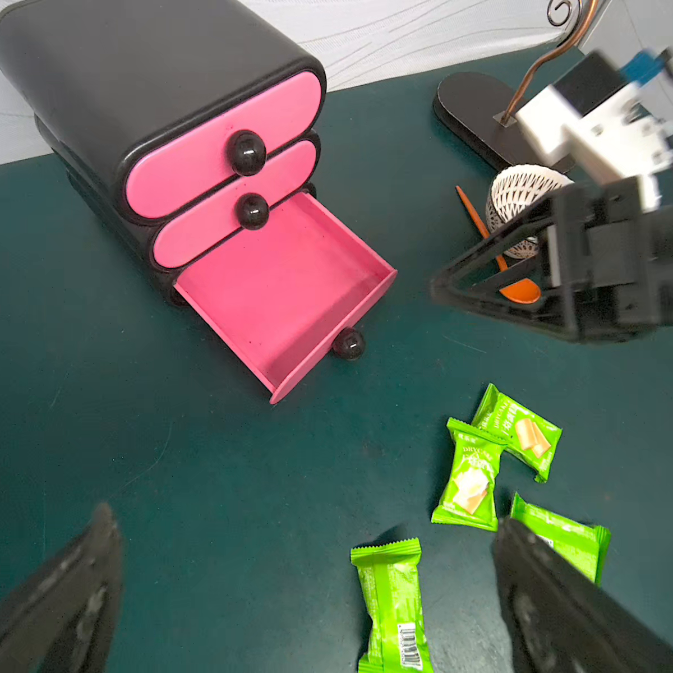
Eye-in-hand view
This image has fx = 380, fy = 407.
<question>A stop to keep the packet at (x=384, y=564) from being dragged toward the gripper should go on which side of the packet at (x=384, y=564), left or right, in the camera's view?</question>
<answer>left</answer>
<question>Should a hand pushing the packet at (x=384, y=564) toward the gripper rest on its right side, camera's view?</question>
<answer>yes</answer>
